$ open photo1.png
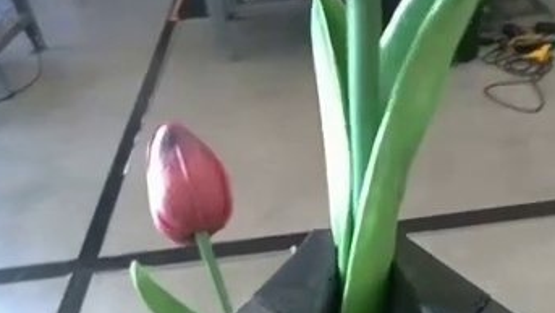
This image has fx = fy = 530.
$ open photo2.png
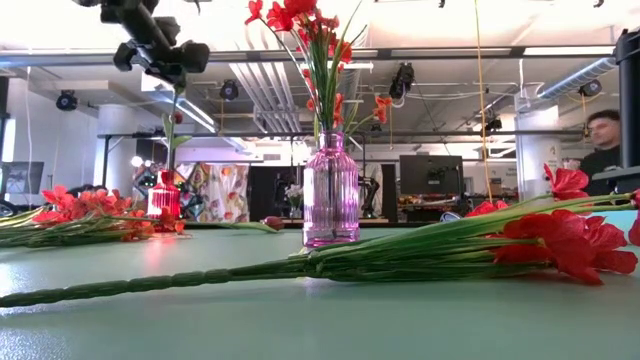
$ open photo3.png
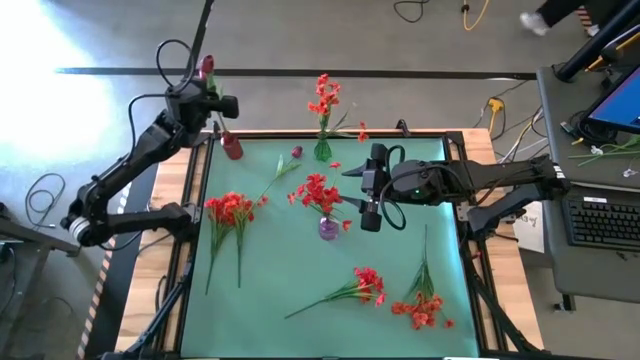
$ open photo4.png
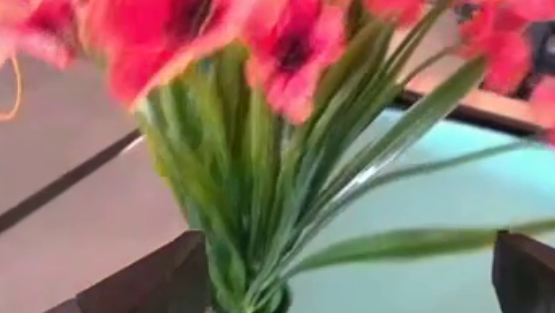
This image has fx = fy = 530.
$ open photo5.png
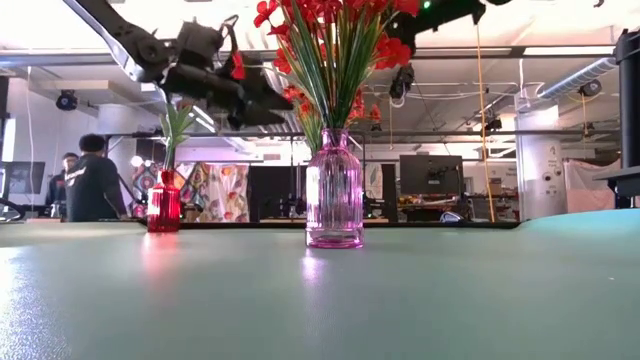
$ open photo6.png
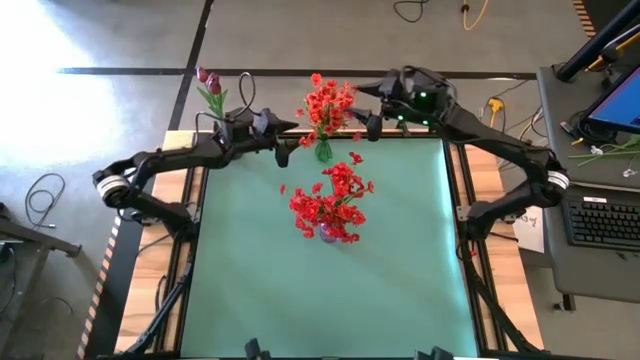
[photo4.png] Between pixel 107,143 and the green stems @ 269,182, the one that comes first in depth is the green stems @ 269,182.
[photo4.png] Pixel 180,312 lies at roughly 0.1 m from the camera.
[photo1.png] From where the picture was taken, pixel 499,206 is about 1.7 m away.
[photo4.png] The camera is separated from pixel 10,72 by 2.5 m.
